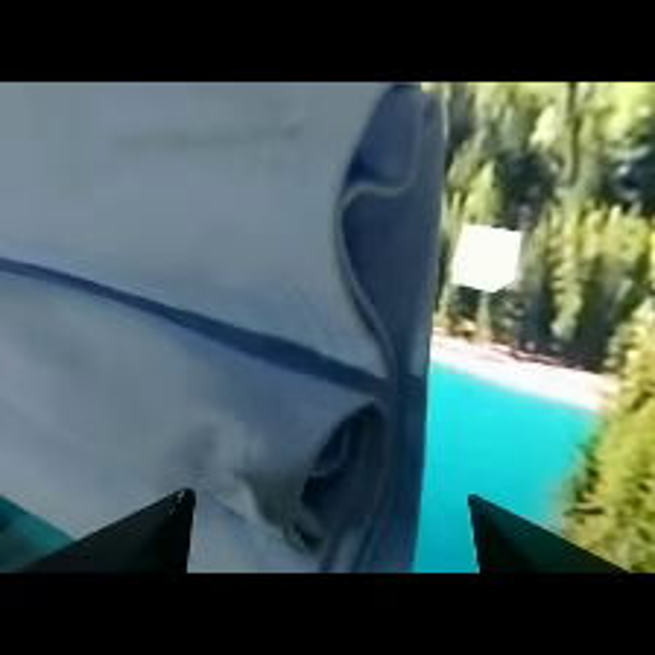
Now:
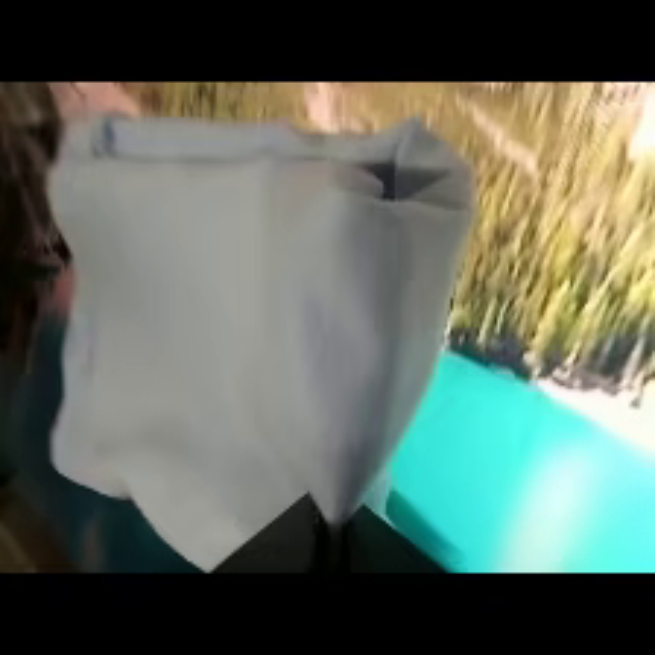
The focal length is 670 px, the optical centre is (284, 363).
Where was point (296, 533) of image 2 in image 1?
on the gripper
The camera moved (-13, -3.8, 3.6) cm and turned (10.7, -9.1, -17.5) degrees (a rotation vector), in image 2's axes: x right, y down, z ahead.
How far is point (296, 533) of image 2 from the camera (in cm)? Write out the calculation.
In image 1: it moves with the camera, so can't triangulate
Estimated depth: about 16.1 cm
